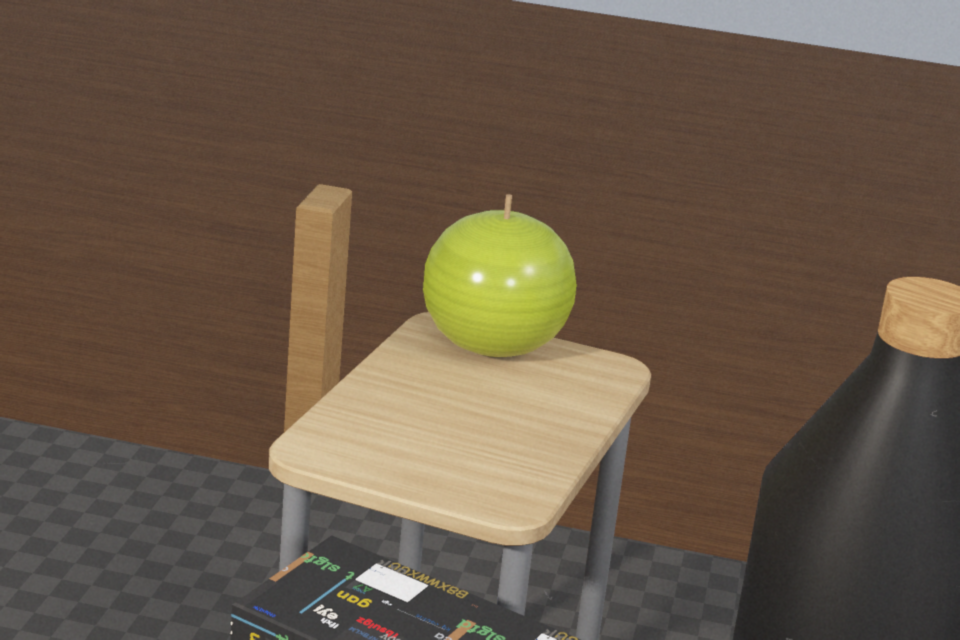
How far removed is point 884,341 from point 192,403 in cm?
206.0

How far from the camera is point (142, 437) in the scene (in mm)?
2468

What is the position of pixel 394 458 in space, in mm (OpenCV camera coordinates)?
(-32, 52, 672)

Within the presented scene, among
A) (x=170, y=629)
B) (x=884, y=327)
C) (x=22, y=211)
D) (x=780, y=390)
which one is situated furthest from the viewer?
(x=22, y=211)

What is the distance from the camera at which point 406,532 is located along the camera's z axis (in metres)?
0.825

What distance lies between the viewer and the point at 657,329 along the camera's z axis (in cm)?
296.6

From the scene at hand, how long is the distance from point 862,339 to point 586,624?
7.490ft

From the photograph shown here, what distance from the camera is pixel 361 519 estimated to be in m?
1.024

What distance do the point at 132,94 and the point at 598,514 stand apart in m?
3.203

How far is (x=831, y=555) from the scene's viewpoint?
0.590 meters

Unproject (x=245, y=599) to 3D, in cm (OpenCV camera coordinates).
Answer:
(-7.8, 9.3, 59.4)

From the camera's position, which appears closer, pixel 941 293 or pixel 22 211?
pixel 941 293

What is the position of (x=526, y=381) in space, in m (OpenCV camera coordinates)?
(0.019, 0.026, 0.742)

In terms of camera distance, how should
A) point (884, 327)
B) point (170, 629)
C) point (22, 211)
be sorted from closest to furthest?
point (884, 327) < point (170, 629) < point (22, 211)

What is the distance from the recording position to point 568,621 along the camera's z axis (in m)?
0.949

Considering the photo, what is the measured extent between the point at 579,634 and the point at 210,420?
1772 mm

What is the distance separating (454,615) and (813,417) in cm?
14.2

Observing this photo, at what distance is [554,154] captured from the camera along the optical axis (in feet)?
12.251

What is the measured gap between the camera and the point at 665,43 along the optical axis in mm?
4626

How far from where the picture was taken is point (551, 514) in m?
0.646

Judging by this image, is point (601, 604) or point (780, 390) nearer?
point (601, 604)

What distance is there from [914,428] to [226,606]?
0.458 metres

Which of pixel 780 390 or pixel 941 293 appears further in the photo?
pixel 780 390
